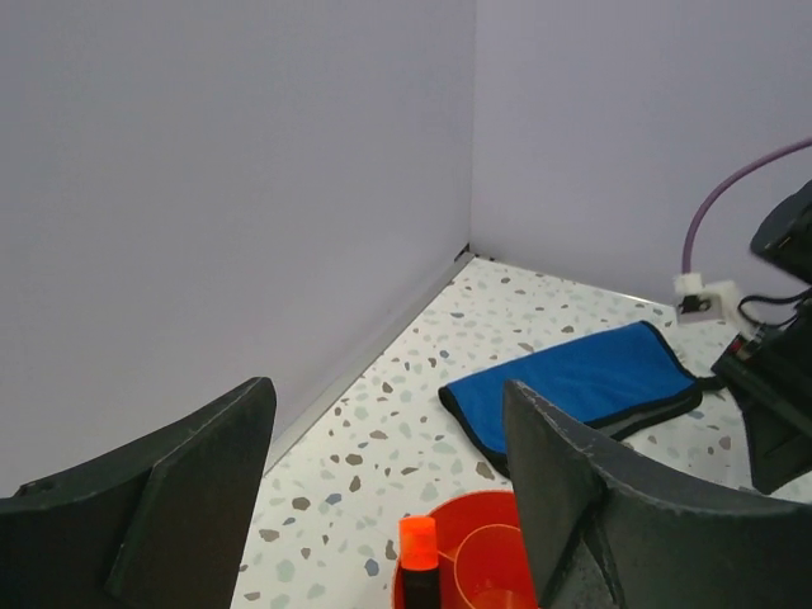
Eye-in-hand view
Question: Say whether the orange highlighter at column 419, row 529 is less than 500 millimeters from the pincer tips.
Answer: yes

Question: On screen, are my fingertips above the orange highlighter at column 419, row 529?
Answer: yes

